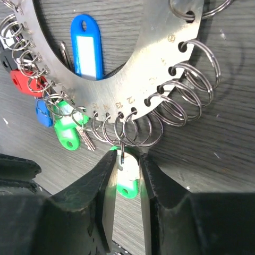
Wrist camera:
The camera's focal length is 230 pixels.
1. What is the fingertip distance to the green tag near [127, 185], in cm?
About 3.2 centimeters.
